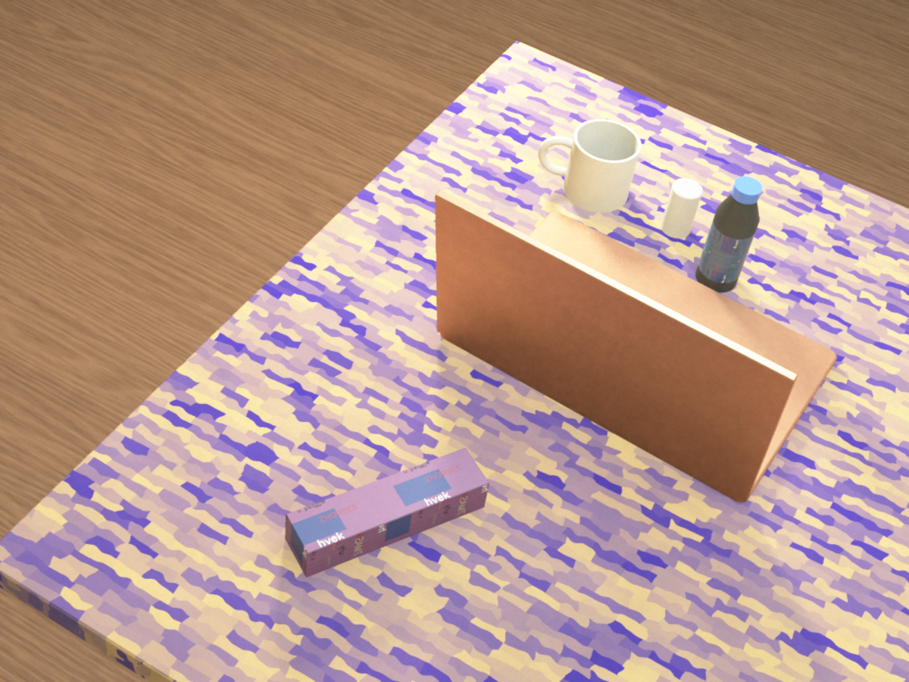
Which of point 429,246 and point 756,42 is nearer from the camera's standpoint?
point 429,246

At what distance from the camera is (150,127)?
2.88 meters

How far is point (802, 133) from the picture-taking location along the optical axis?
311.5cm

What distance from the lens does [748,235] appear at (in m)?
1.45

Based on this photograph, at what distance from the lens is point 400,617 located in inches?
46.66

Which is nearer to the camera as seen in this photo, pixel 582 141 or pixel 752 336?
pixel 752 336

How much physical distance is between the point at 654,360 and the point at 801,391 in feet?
0.87

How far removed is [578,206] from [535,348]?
0.32m

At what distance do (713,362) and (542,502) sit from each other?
22.9 cm

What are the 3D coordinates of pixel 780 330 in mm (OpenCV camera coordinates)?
(353, -11, 1463)

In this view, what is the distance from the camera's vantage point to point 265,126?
2.92 m

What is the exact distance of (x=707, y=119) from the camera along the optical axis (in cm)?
311.3

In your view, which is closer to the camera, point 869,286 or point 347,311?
point 347,311

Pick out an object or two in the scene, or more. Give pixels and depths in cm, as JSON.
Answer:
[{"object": "bottle", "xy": [730, 236], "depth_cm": 145.0}, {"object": "mug", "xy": [591, 173], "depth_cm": 154.2}]

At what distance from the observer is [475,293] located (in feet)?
4.30

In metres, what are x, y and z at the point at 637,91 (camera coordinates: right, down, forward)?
(0.427, -0.583, 3.157)

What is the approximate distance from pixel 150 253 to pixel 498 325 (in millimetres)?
1449

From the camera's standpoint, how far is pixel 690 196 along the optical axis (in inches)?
59.81
